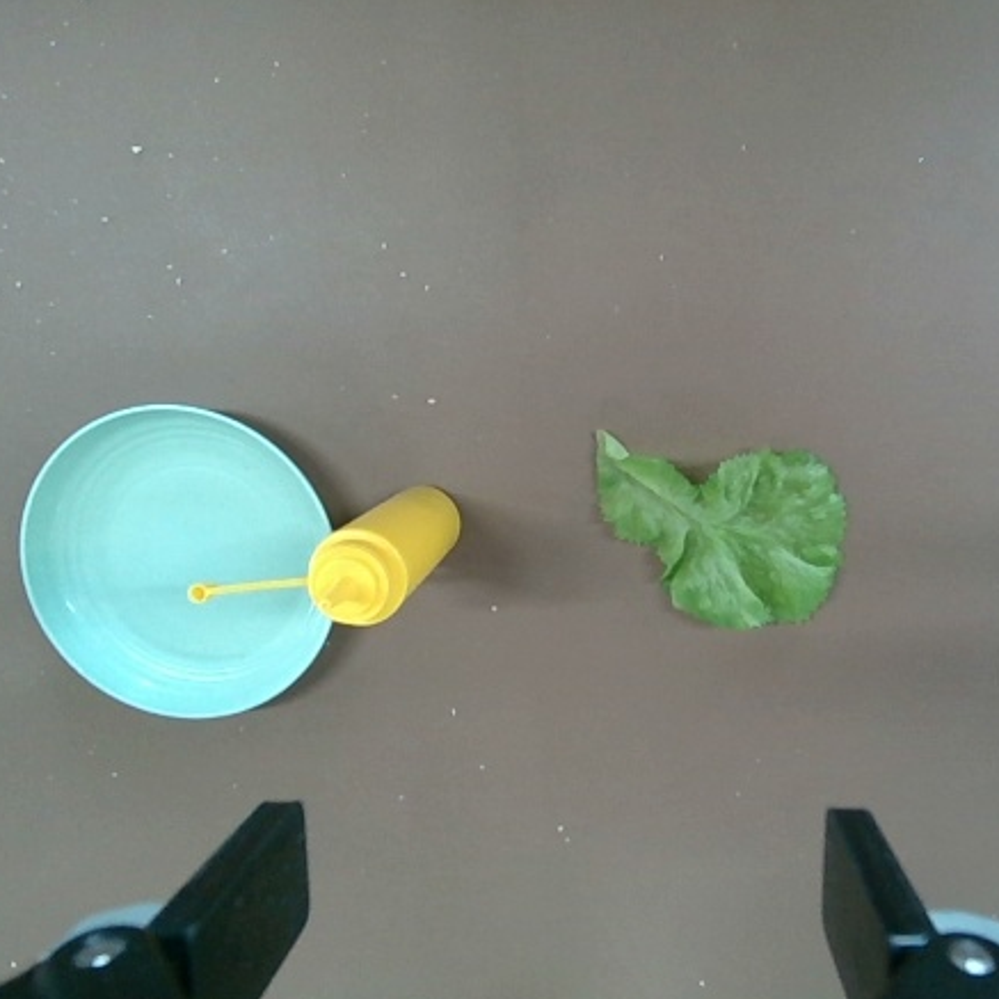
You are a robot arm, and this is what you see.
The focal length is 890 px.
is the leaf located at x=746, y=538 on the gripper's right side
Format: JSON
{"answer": true}
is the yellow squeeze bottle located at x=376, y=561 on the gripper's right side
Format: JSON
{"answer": false}
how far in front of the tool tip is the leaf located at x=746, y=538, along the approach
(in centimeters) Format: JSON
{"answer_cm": 38}
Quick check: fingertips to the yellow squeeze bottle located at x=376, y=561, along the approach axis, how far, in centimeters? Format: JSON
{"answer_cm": 24}
